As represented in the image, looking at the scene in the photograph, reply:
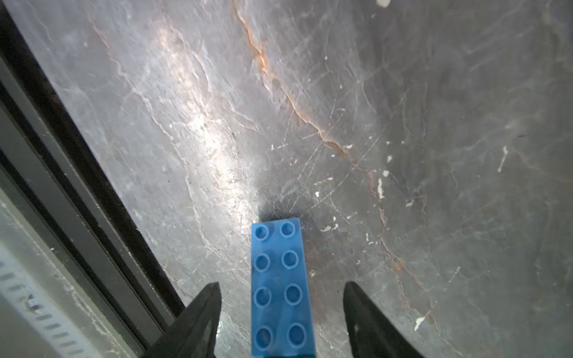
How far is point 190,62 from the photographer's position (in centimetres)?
11.1

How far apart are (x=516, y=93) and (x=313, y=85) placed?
113 millimetres

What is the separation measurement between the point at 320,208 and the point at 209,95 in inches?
3.79

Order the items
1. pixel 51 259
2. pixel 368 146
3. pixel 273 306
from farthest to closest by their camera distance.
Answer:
1. pixel 51 259
2. pixel 368 146
3. pixel 273 306

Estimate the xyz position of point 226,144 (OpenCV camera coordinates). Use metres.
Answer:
(-0.034, -0.020, 0.125)

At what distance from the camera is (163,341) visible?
0.06 meters

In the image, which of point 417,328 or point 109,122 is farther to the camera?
point 417,328

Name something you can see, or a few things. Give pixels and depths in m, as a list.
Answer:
- blue brick (279, 279): 0.108 m

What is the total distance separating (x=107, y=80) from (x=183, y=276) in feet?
0.44

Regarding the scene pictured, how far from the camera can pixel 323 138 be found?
0.12 meters

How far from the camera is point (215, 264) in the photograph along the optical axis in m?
0.16

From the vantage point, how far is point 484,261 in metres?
0.15

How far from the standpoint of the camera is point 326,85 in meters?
0.11

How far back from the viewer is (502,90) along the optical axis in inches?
4.38

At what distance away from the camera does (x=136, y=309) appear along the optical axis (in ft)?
0.56

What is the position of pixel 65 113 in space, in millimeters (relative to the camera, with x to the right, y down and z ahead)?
(-135, -38, 126)

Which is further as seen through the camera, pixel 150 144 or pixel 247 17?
pixel 150 144

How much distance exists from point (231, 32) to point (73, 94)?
0.10 meters
